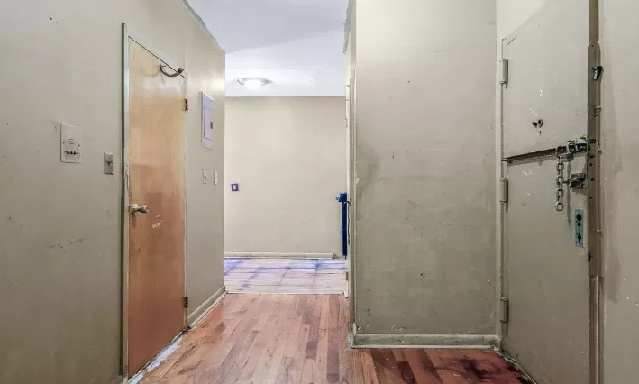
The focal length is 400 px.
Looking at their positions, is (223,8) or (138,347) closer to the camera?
(138,347)

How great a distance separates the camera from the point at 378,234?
246 centimetres

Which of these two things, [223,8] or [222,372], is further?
[223,8]

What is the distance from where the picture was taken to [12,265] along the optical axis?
1.35 metres

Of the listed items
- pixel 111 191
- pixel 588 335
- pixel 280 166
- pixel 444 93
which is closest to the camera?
pixel 588 335

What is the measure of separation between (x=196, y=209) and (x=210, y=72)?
1.24 meters

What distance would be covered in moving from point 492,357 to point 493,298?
0.34 meters

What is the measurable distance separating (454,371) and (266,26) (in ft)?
9.55

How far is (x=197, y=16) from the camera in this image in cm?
308

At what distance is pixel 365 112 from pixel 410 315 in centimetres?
129

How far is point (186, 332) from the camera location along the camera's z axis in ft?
9.13

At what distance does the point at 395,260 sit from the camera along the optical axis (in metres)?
2.46

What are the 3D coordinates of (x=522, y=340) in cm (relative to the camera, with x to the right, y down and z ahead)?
(109, 79, 212)

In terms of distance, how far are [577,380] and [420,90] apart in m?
1.69

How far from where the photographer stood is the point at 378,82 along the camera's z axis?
2450 millimetres

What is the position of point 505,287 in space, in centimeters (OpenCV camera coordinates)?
(109, 56, 231)

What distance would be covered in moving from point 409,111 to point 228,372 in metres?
1.84

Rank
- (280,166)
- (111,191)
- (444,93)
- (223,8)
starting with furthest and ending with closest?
(280,166), (223,8), (444,93), (111,191)

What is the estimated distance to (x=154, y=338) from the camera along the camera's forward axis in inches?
92.4

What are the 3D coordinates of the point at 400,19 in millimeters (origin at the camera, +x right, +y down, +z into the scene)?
(505, -1075, 2449)

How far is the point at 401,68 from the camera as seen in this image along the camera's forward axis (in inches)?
96.3

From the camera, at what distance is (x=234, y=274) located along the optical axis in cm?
477

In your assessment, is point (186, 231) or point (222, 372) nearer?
point (222, 372)
